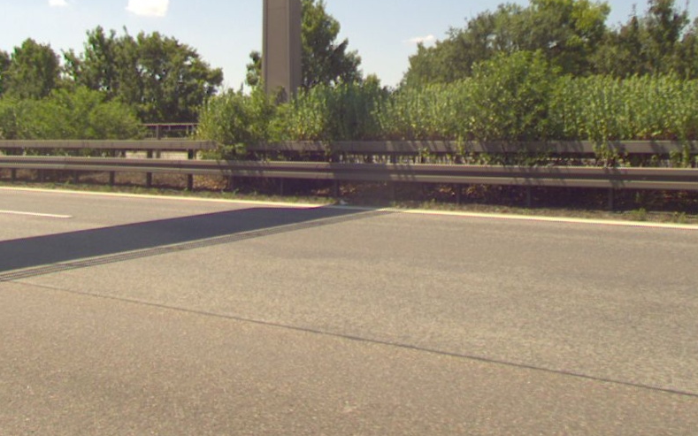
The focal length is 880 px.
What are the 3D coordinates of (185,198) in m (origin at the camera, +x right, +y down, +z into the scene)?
(-3.45, -0.39, 18.41)

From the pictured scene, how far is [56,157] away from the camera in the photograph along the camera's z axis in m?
22.7

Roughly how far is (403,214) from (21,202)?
839 cm

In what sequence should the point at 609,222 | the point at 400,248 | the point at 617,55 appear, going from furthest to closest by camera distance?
the point at 617,55 → the point at 609,222 → the point at 400,248

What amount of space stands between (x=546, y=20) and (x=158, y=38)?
25.8m

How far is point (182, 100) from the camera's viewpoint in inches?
1936

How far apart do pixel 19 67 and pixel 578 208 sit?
177 ft

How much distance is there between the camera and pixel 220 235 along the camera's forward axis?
39.8 ft

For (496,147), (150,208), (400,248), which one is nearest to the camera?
(400,248)

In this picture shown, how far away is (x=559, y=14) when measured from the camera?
38.1m

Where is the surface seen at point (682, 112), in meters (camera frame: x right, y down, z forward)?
(4.90, -1.52, 13.25)

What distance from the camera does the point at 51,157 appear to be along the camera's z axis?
74.6ft

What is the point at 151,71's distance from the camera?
50225mm

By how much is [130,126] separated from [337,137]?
824cm

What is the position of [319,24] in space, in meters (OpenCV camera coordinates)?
(-1.51, -9.58, 44.34)

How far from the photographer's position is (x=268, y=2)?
18883 millimetres

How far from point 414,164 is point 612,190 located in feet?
13.6

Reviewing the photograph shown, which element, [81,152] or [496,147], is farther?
[81,152]

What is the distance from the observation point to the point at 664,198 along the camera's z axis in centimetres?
1412

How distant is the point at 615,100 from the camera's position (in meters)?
14.2

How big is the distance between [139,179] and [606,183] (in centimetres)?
1188

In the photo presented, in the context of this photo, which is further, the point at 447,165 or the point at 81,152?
the point at 81,152

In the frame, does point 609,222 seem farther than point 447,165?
No
